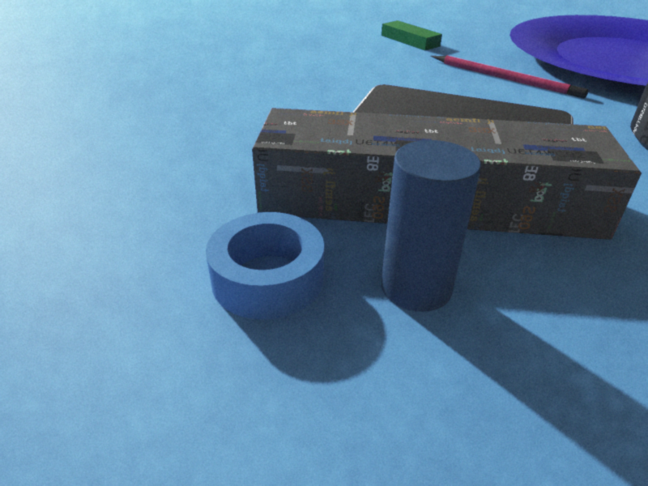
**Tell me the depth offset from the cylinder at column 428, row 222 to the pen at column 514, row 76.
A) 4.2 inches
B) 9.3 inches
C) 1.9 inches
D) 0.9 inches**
B)

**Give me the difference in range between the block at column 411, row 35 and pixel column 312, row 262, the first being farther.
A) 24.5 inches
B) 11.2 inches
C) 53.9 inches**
B)

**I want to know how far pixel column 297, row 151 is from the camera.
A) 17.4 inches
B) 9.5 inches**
B)

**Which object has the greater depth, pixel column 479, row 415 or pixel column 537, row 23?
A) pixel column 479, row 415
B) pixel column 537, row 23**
B)

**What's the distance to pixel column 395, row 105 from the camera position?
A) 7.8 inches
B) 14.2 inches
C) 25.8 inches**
B)

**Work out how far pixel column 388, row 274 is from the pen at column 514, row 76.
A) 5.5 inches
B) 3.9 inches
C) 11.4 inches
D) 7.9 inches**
C)

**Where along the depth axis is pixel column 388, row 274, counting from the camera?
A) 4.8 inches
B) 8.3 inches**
B)

